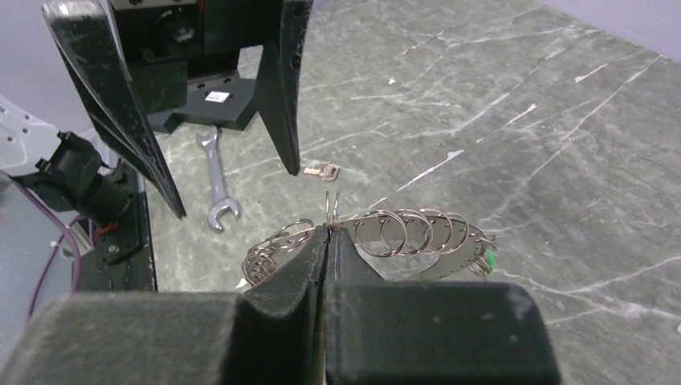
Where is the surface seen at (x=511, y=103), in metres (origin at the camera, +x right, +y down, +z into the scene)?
(0.218, -0.116, 0.457)

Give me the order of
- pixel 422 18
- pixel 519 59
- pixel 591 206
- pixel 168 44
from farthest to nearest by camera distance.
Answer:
pixel 422 18 > pixel 519 59 > pixel 591 206 > pixel 168 44

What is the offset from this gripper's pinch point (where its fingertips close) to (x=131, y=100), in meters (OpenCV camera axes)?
(-0.107, -0.066, 0.032)

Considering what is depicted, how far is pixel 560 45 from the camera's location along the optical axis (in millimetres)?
488

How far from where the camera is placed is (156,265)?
0.478 metres

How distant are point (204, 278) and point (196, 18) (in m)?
0.338

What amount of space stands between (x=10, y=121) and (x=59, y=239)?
0.776 feet

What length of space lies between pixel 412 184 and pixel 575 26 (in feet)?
1.144

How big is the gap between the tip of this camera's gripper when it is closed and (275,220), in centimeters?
32.4

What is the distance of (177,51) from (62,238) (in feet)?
1.721

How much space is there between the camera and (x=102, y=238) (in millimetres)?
527

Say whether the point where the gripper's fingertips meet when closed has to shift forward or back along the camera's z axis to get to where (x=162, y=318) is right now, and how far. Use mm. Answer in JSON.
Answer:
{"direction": "back", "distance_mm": 117}

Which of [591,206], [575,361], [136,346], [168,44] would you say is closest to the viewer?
[136,346]

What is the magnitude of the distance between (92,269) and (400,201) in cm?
45.3

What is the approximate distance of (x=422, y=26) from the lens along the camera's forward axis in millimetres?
604

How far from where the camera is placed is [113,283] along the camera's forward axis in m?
0.479

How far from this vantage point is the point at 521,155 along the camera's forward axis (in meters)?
0.411

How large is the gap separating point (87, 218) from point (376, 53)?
1.774ft

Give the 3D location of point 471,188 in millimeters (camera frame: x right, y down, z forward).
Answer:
(145, -2, 405)

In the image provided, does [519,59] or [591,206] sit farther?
[519,59]

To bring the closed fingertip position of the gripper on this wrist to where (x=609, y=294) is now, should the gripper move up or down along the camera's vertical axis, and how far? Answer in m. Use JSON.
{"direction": "down", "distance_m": 0.074}

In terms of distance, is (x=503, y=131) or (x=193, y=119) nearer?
(x=503, y=131)

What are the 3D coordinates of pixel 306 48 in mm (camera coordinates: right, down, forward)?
(-78, -275, 670)

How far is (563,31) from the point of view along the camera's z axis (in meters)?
0.501

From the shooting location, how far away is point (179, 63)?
0.700 feet

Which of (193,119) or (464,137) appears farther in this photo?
(193,119)

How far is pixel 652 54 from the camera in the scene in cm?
43.6
